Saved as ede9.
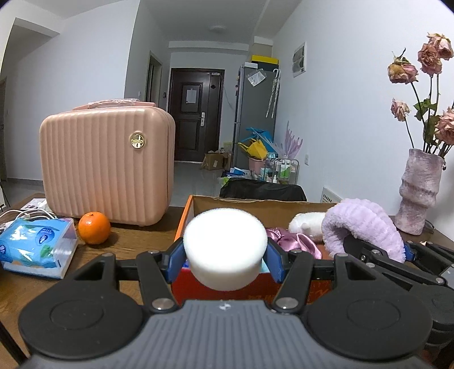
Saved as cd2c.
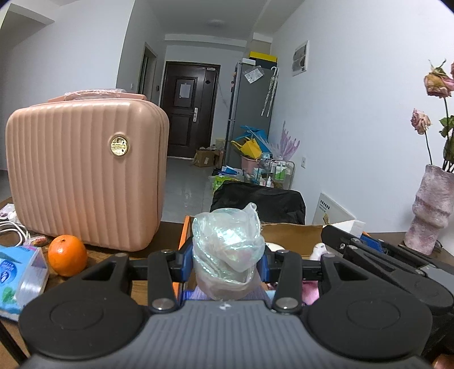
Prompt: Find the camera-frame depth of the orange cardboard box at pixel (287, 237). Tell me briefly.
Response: Looks like 35cm.

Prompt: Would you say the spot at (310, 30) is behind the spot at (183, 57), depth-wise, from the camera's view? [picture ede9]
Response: No

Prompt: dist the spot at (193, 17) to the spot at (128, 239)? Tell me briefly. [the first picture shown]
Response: roughly 359cm

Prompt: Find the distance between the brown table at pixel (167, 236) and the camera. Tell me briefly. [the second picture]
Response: Close to 38cm.

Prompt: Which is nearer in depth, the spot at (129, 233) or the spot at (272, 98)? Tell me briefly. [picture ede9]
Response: the spot at (129, 233)

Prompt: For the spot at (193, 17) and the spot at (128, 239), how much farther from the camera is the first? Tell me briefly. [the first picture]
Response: About 217cm further away.

